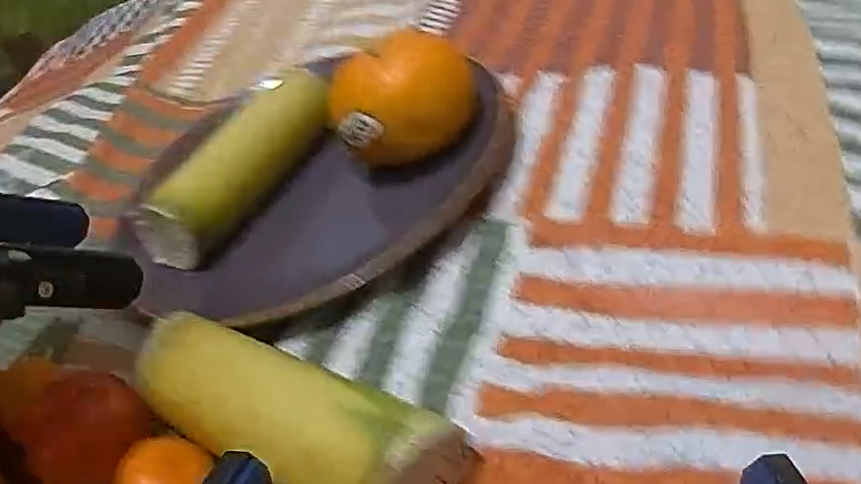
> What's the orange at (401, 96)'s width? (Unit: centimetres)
Roughly 6.2 cm
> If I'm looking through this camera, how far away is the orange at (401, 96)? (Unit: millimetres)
Roughly 262 mm
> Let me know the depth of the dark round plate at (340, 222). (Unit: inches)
Roughly 10.9 in
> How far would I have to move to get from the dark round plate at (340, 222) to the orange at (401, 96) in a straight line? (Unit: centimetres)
Roughly 5.7 cm
